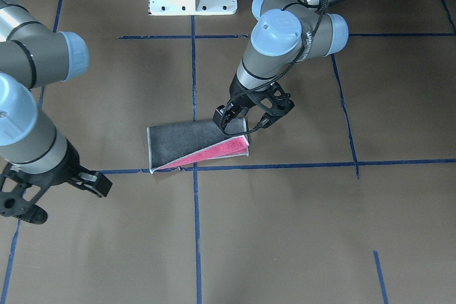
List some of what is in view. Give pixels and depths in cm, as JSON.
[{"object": "pink towel", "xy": [173, 145], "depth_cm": 85.0}]
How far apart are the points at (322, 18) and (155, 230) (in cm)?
56.1
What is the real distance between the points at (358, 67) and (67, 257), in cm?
88.5
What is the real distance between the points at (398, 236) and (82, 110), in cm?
82.5
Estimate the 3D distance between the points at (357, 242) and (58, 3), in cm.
104.2
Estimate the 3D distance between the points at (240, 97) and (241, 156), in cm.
19.5
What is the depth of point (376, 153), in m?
0.88
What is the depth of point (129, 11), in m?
1.02
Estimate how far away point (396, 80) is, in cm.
96.6
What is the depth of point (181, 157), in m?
0.82
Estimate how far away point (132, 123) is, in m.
0.88
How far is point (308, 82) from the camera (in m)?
0.95
